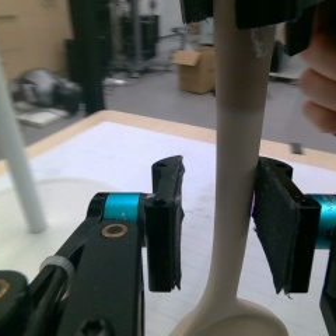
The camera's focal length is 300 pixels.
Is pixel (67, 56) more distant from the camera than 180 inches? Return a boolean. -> False
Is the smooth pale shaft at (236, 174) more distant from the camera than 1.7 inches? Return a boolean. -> True
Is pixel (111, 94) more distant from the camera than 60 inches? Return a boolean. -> True
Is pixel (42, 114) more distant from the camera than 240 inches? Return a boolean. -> False
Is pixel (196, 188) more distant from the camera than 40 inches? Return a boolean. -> False
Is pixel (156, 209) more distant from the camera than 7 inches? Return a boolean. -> False
